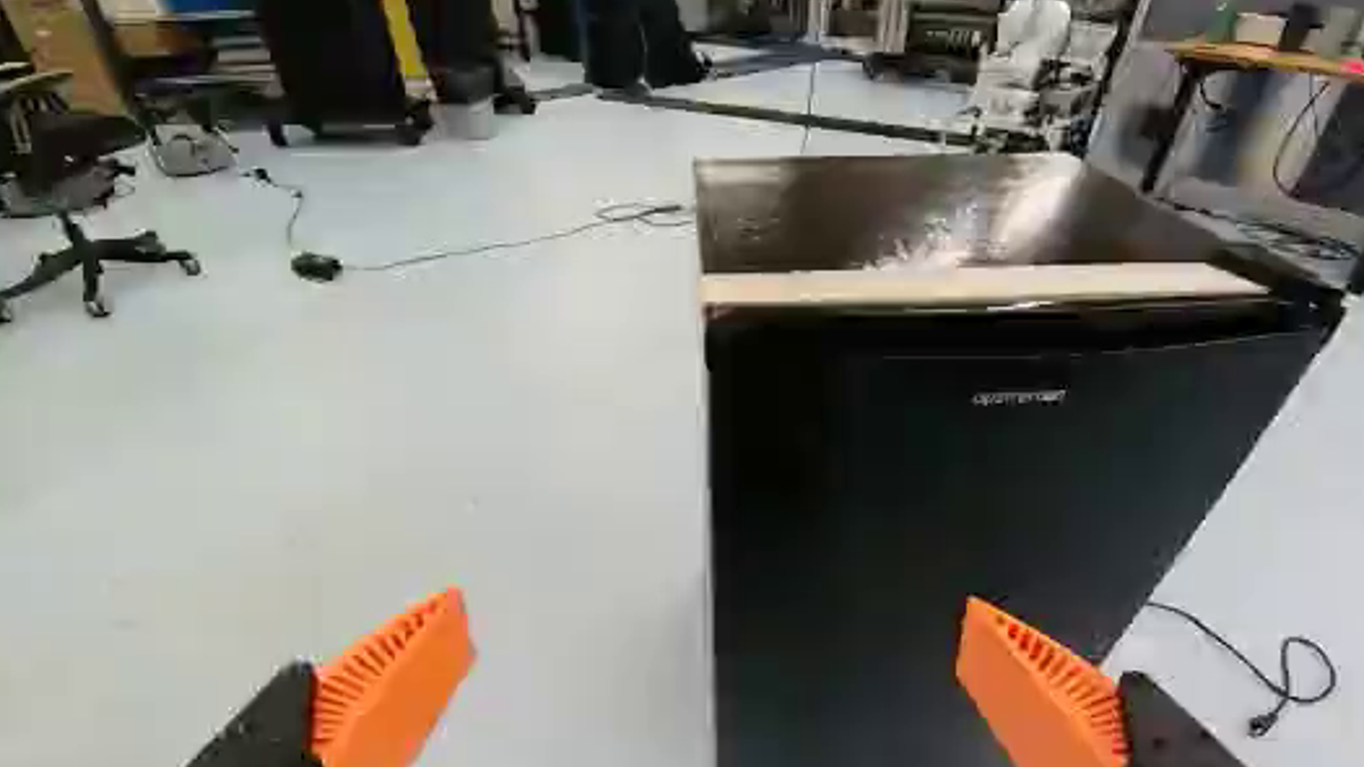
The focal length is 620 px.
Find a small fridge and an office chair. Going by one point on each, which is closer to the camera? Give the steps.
Small fridge: pixel (967, 516), depth ≈ 54.2 cm
Office chair: pixel (87, 243), depth ≈ 213.9 cm
Depths: 54.2 < 213.9
Answer: small fridge
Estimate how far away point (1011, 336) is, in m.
0.438
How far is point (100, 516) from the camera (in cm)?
134.5
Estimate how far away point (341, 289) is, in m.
2.236
